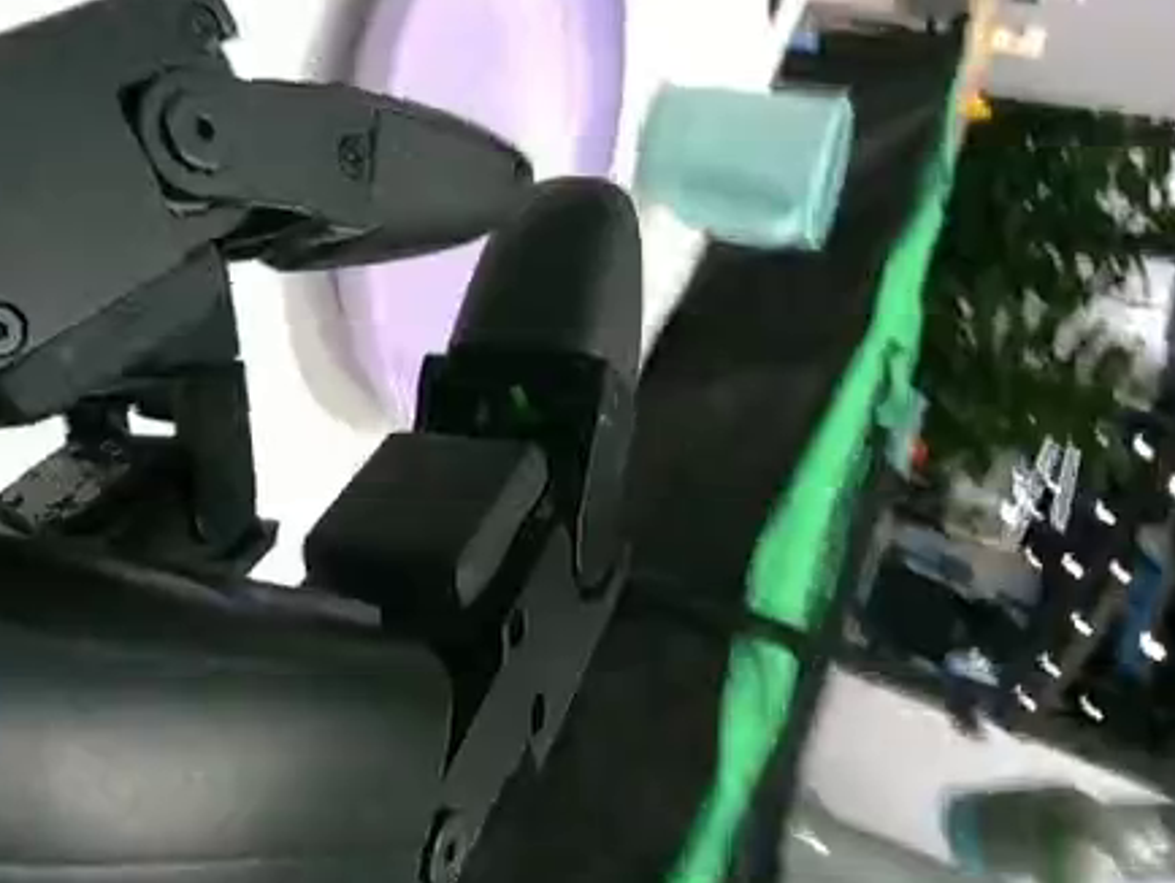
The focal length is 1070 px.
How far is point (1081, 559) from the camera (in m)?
4.940
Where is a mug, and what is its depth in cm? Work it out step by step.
Location: (745, 166)
Endpoints: (737, 244), (745, 92)
Apparent size = sqrt((745 - 737)^2 + (244 - 92)^2) = 152 px
Real size: about 7.9 cm
Distance from the camera = focal length * real size / apparent size = 1070 * 7.9 / 152 = 55.6 cm
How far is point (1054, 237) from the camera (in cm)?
378.7
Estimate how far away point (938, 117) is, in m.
1.045
